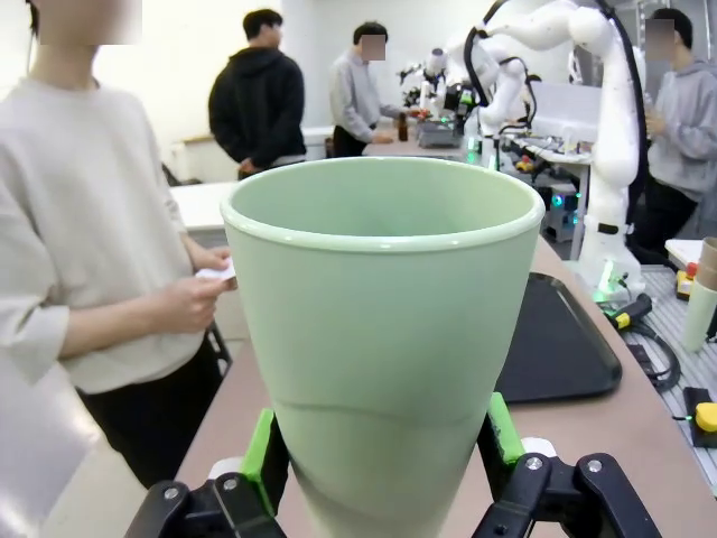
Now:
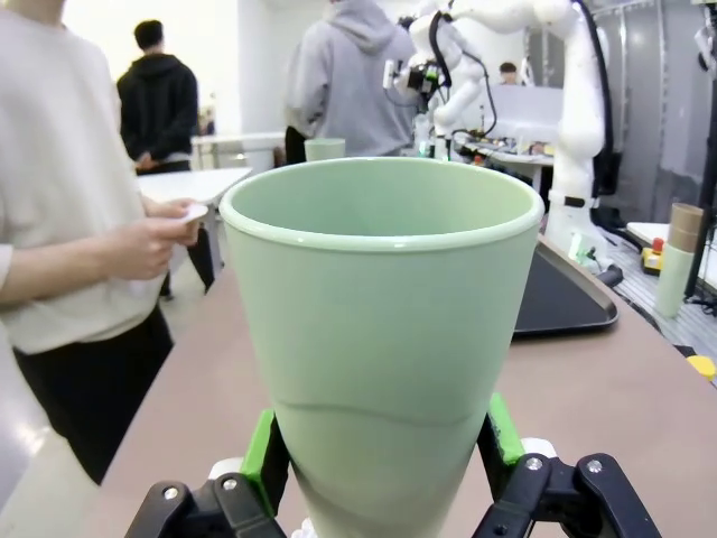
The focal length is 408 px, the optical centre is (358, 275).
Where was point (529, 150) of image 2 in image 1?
[576, 149]
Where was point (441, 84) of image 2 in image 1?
[479, 104]
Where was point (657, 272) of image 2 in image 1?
[687, 301]
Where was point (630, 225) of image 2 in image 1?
[668, 244]
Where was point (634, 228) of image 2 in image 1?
[672, 247]
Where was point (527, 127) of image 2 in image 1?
[574, 126]
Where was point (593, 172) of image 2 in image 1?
[628, 198]
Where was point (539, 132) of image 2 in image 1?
[586, 132]
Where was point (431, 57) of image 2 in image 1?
[466, 77]
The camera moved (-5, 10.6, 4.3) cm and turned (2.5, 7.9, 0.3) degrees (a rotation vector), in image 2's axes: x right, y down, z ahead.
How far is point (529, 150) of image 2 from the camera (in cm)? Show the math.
In image 1: (576, 149)
Lens distortion: too large to triangulate
Estimated depth ≈ 235.6 cm
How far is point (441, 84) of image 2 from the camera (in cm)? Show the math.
In image 1: (479, 104)
Lens distortion: too large to triangulate
Estimated depth ≈ 103.5 cm
